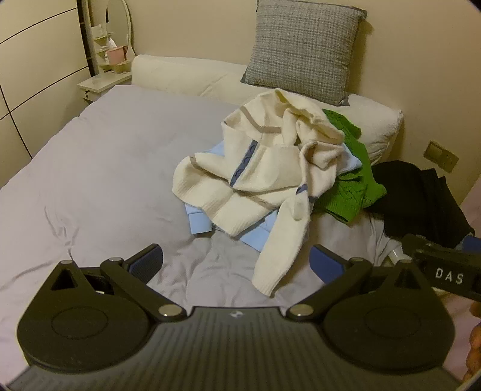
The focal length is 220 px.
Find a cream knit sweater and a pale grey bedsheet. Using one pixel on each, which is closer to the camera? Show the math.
Cream knit sweater: at (283, 148), depth ≈ 47.2 cm
Pale grey bedsheet: at (94, 197), depth ≈ 57.2 cm
Compare the depths: 47.2 < 57.2
Answer: cream knit sweater
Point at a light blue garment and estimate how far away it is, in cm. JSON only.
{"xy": [254, 236], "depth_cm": 51.8}
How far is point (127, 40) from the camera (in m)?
1.177
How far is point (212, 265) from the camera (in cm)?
49.7
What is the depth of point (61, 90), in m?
1.321
